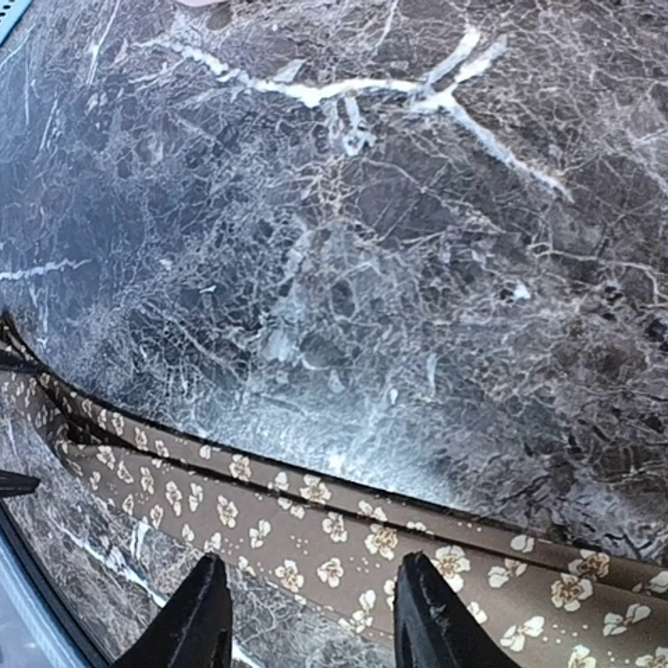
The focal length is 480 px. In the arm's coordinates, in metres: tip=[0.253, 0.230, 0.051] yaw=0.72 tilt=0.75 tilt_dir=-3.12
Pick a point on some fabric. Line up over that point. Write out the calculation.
Fabric: pixel (329, 539)
Going straight down, the gripper lands at: (395, 520)
Error right in the image ≈ -0.022 m
Error up in the image ≈ -0.011 m
Image right, in the arm's axes = (cos(yaw), sin(yaw)) = (cos(0.72), sin(0.72)) = (0.752, 0.659)
Image up, in the arm's axes = (-sin(yaw), cos(yaw)) = (-0.659, 0.752)
Move = error right · image right + error up · image up = -0.022 · (0.752, 0.659) + (-0.011) · (-0.659, 0.752) = (-0.009, -0.023) m
Goal = tip + move = (0.253, 0.230) + (-0.009, -0.023) = (0.244, 0.207) m
Distance to move = √((-0.009)² + (-0.023)²) = 0.025 m
Lined up before moving (within 0.02 m)? 0.025 ≥ 0.02, so no
